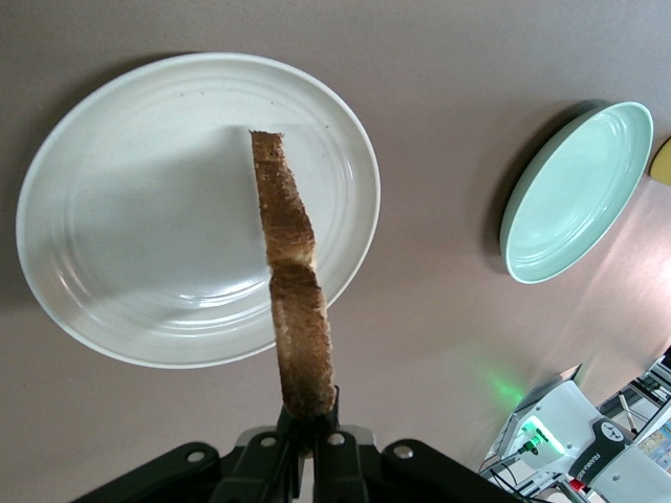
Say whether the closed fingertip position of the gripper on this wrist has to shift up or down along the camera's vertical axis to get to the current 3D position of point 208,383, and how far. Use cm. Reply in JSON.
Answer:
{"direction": "down", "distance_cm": 3.9}

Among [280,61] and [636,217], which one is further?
[636,217]

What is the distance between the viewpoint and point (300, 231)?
142mm

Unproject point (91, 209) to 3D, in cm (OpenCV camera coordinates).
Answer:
(-12.3, -2.3, 20.0)

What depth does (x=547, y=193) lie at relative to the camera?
1.346ft

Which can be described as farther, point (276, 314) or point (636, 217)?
point (636, 217)

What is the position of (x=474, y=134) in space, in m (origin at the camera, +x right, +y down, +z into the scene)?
(0.107, -0.096, 0.319)

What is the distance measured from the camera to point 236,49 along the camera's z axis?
8.09 inches

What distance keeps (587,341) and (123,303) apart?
2.641 feet

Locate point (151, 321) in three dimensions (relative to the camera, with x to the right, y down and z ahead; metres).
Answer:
(-0.118, 0.041, 0.254)

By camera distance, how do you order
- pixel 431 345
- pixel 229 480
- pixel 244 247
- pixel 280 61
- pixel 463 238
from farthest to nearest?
pixel 431 345
pixel 463 238
pixel 244 247
pixel 280 61
pixel 229 480

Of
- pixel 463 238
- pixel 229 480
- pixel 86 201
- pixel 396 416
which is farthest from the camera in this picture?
pixel 396 416

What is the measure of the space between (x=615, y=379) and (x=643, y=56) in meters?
0.99

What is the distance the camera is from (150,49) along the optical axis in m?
0.19

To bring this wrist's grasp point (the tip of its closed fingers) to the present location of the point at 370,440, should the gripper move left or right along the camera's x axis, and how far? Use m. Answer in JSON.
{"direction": "right", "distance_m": 0.020}

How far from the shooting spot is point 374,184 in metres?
0.27

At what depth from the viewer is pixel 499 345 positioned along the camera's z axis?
0.56 m

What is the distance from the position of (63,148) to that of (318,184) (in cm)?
13.7

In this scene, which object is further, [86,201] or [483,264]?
[483,264]

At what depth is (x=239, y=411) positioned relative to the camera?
1.188 feet

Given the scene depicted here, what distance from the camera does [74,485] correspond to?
31.1 centimetres

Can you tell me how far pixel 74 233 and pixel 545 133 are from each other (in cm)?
36.9

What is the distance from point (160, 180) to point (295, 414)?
14.3cm

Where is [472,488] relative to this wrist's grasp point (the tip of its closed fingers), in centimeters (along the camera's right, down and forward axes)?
(4.1, -0.8, -7.1)

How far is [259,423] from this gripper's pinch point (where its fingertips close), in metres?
0.25

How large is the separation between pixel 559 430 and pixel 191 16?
0.84 metres

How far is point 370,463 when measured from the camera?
0.11m
